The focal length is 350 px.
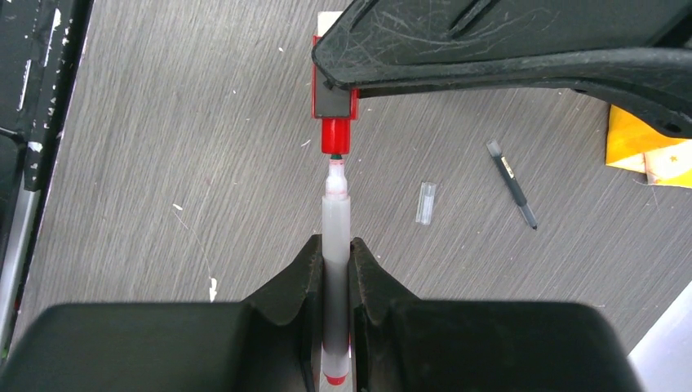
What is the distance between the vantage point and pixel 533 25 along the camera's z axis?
0.289 feet

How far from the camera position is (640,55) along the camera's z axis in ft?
0.260

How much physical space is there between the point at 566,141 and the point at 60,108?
1.458ft

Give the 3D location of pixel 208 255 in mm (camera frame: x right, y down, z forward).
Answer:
(-124, 51, 328)

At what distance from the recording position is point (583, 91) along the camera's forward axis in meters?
0.116

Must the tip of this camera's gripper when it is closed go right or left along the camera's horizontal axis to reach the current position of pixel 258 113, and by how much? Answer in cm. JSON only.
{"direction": "left", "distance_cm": 6.6}

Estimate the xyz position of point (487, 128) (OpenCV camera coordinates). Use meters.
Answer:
(0.136, -0.067, 0.328)

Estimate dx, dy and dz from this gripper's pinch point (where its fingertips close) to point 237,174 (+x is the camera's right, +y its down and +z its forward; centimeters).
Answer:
(-8.7, -4.1, 15.6)

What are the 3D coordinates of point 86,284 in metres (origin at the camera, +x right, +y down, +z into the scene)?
(-0.232, 0.077, 0.318)

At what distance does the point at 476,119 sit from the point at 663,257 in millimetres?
324

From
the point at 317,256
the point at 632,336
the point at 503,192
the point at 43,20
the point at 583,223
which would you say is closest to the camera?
the point at 317,256

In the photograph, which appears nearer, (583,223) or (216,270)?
(216,270)

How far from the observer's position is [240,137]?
29.4cm

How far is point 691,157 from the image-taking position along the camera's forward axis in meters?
0.343

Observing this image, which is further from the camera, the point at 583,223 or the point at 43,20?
the point at 583,223

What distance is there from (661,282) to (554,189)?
230 millimetres

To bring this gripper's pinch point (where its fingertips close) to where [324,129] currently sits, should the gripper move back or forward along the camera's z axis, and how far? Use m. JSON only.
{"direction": "back", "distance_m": 0.041}

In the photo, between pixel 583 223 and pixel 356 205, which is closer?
pixel 356 205

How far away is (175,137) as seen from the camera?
0.938ft

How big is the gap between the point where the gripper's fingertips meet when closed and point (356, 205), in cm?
18.6

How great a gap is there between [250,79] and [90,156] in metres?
0.142

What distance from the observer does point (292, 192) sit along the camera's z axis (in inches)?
12.56

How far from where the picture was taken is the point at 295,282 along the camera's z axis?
9.3cm

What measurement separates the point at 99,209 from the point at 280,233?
0.504ft

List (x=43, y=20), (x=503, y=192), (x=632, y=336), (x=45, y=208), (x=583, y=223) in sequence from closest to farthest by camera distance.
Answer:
(x=43, y=20), (x=45, y=208), (x=503, y=192), (x=583, y=223), (x=632, y=336)

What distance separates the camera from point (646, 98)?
0.338 ft

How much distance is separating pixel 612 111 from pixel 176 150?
1.312ft
